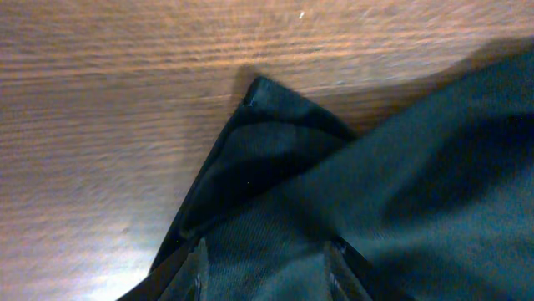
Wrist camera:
In this image, the garment at 329,214 sits on the gripper's right.
